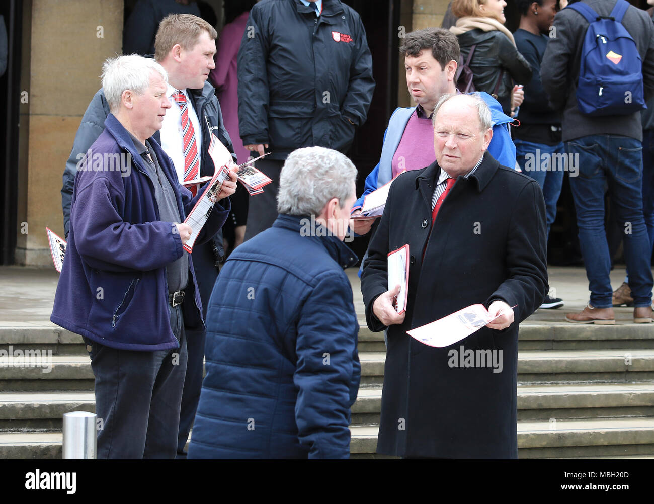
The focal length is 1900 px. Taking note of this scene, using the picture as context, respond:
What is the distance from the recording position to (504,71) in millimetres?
12602

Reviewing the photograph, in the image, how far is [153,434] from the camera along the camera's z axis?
791 cm

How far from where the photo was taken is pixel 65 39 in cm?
1645

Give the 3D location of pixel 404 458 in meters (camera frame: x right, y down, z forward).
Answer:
(0.29, 0.77, 7.09)

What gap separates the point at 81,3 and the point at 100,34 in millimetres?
309

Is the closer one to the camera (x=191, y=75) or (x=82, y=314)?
(x=82, y=314)

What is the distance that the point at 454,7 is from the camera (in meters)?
12.5

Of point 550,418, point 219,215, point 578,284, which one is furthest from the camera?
point 578,284

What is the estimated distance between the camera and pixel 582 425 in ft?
37.3

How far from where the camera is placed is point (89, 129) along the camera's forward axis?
27.7 ft

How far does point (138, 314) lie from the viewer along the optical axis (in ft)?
24.1

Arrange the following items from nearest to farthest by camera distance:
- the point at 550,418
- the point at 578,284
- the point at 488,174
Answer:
1. the point at 488,174
2. the point at 550,418
3. the point at 578,284

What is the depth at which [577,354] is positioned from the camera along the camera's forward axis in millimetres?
12352

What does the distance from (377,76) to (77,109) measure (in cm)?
358

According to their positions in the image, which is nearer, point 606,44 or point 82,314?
point 82,314

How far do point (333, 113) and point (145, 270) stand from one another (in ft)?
17.9

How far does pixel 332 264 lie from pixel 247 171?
2.95 meters

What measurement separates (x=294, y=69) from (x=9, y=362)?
10.5 ft

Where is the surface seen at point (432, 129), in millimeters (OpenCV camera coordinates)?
(490, -570, 8828)

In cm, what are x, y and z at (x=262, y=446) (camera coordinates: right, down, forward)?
(-20, 60, 583)

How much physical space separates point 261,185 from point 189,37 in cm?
90

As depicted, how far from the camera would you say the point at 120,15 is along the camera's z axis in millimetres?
16766

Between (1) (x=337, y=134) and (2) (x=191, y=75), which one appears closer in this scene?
(2) (x=191, y=75)
